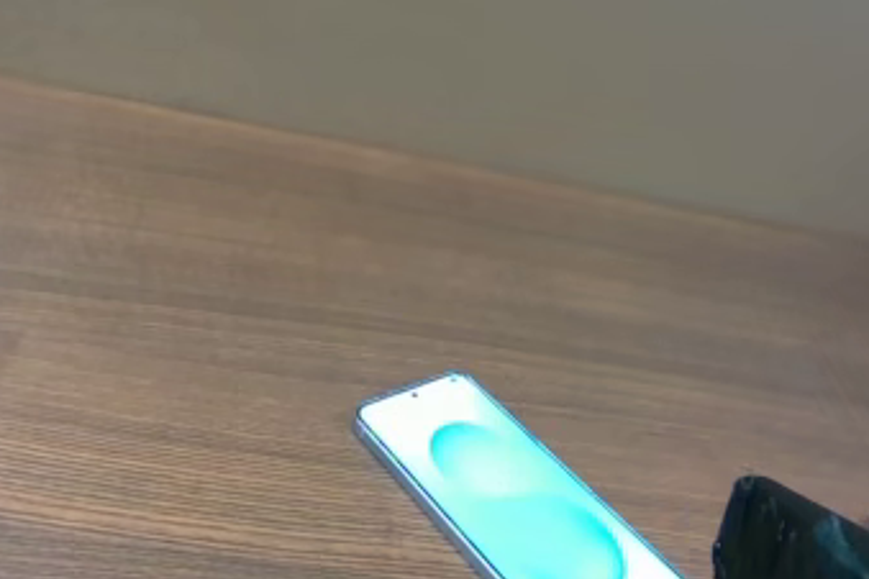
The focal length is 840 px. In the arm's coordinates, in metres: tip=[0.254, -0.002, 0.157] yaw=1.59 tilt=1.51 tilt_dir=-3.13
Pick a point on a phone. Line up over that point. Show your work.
Phone: pixel (580, 575)
Where the gripper would land: below the picture
Error right in the picture ≈ 0.138 m
Error up in the picture ≈ 0.142 m
Picture right, in the arm's axes = (cos(yaw), sin(yaw)) = (cos(1.59), sin(1.59)) = (-0.019, 1.000)
Picture up, in the arm's axes = (-sin(yaw), cos(yaw)) = (-1.000, -0.019)
Move = error right × picture right + error up × picture up = 0.138 × (-0.019, 1.000) + 0.142 × (-1.000, -0.019) = (-0.145, 0.135) m
New position = tip + move = (0.254, -0.002) + (-0.145, 0.135) = (0.109, 0.133) m
Length of the move = √((-0.145)² + 0.135²) = 0.198 m
Already lined up (within 0.02 m)? 0.198 ≥ 0.02, so no
